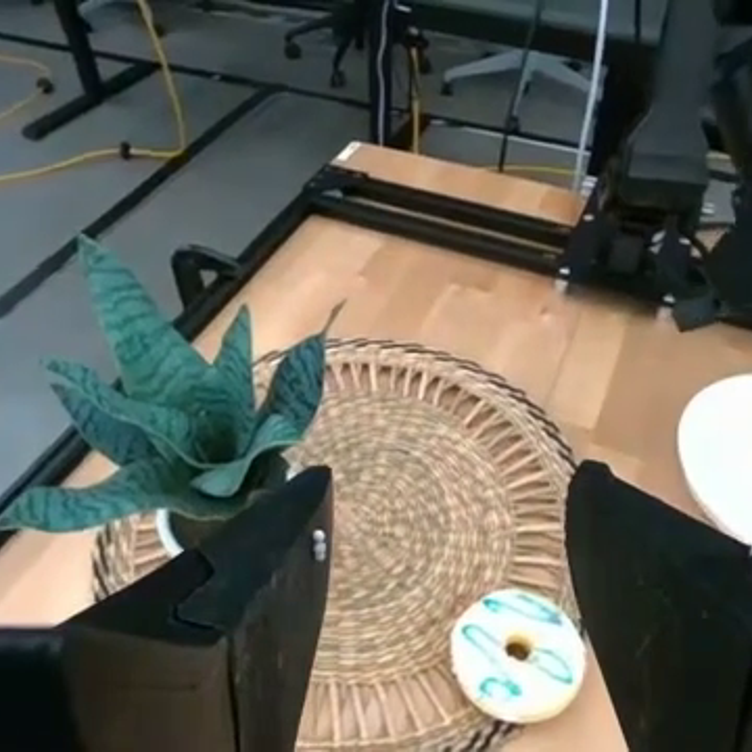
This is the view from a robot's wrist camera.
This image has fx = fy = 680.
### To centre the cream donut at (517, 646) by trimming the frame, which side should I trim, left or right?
left

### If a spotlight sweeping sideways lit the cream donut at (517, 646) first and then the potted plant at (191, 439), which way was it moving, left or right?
left

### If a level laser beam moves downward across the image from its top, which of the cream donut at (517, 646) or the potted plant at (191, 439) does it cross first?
the potted plant

